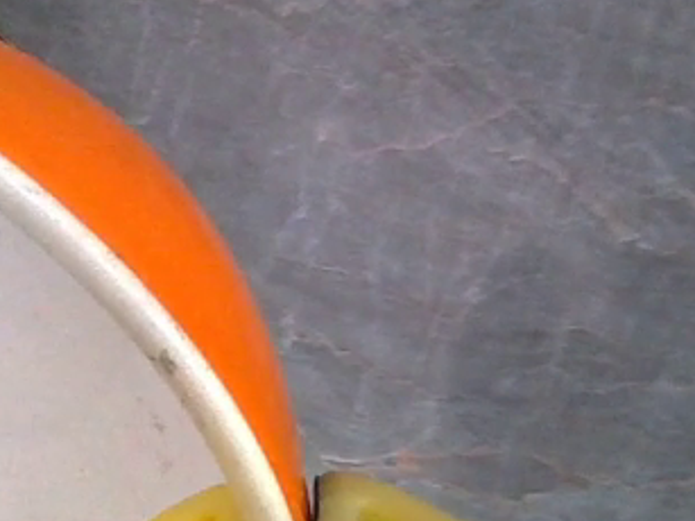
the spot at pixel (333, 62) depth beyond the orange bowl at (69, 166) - 0.169 metres
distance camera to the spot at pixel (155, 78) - 0.226 metres
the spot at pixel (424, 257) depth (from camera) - 0.265 metres
